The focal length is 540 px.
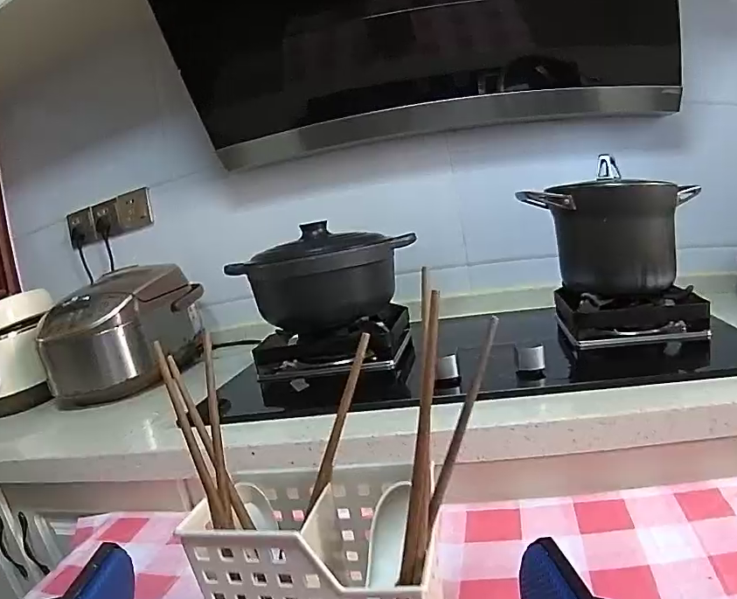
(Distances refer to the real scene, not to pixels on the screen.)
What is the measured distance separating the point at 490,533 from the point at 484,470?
0.071 meters

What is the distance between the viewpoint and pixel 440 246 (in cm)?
109.2

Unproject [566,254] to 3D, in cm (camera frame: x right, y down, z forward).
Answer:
(29.1, -7.6, 76.5)

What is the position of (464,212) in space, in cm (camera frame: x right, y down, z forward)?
(19.3, -17.8, 107.2)

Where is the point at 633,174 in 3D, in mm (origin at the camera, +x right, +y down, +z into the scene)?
(537, -276, 994)

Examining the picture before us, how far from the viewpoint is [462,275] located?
1092 millimetres

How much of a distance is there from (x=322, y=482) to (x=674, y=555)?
32.0 cm

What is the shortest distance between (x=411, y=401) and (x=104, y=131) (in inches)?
41.28

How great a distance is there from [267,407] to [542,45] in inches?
29.62

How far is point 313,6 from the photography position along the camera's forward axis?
2.719 feet

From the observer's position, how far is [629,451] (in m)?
0.492

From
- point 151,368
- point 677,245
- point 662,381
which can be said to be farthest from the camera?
point 677,245

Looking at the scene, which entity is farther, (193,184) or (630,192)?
(193,184)

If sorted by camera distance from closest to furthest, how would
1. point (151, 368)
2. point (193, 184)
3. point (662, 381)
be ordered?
1. point (662, 381)
2. point (151, 368)
3. point (193, 184)

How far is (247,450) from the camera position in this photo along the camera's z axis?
55.9 centimetres

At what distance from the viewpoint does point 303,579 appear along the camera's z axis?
0.898 ft

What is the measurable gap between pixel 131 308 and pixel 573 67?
2.903ft

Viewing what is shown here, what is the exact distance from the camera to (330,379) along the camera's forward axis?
0.742 m

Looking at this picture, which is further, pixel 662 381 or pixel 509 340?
pixel 509 340

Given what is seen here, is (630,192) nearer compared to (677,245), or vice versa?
(630,192)

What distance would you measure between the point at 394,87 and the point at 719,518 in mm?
824

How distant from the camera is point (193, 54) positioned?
2.906 ft

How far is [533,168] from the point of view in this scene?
3.388ft
